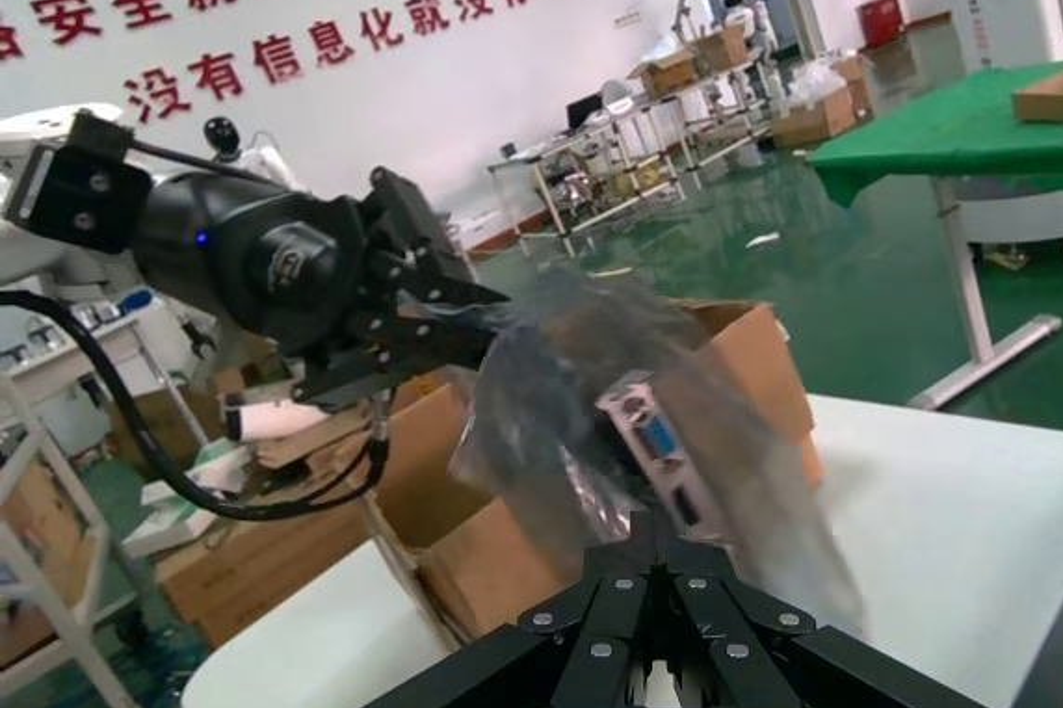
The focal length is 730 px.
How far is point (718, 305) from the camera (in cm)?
60.8
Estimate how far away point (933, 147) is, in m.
1.364
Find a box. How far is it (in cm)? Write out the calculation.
Location: (814, 123)
Opposite edges: (774, 140), (852, 106)
Span in pixels = √((852 - 774)² + (140 - 106)²) = 85 px
Actual span ≈ 55.4 cm
Distance from the camera = focal length × actual span / span in pixels = 730 × 55.4 / 85 = 475.8 cm
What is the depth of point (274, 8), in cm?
456.4
